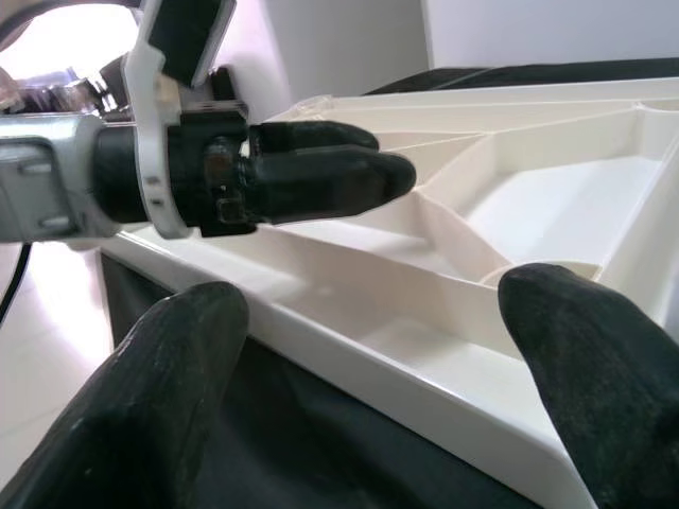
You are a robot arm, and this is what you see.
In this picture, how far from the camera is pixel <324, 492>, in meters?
~0.168 m
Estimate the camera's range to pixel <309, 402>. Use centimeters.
~20.4 cm
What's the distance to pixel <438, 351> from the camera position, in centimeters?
~18.7 cm
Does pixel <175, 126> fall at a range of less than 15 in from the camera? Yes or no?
yes
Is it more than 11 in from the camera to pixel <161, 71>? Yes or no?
no
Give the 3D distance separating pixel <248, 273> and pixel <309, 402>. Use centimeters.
~11.1 cm
